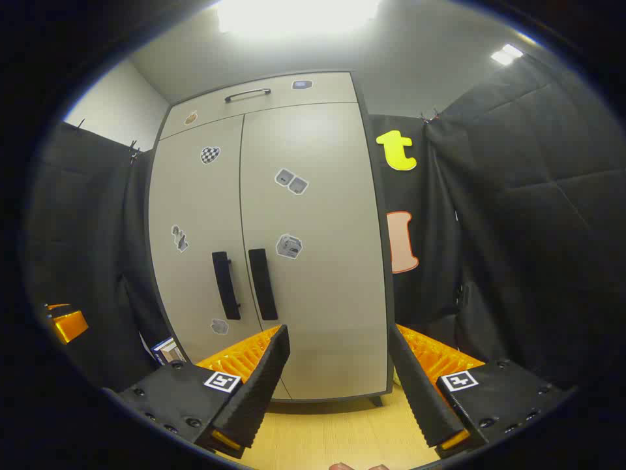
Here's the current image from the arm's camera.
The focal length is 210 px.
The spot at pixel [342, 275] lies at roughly 357 millimetres from the camera.
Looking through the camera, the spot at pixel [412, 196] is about 898 millimetres away.
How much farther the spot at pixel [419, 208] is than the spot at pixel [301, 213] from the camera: 531 millimetres.
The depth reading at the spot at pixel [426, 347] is 96 millimetres.
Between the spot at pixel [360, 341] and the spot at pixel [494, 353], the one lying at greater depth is the spot at pixel [494, 353].
